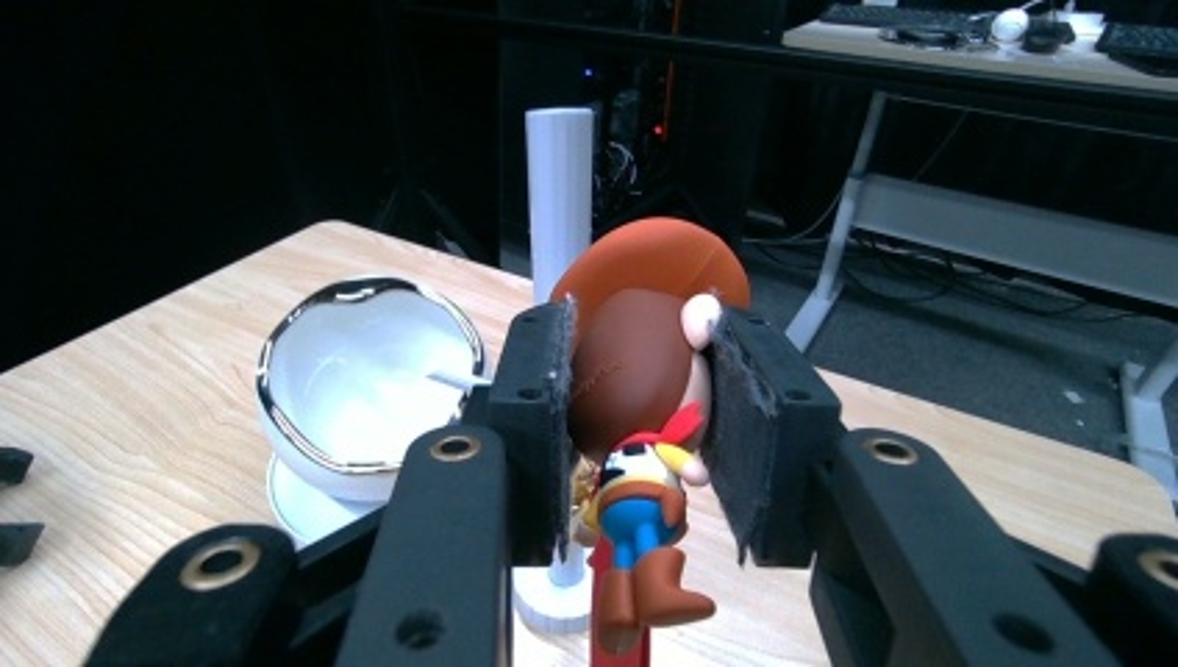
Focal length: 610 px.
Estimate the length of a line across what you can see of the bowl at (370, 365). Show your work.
Physical span ≈ 12.4 cm
Edge pixels: (288, 464), (433, 292)
Span in pixels = √((433 - 288)² + (464 - 292)²) = 225 px
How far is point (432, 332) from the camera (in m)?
0.39
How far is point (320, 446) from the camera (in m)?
0.37
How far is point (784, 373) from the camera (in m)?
0.08
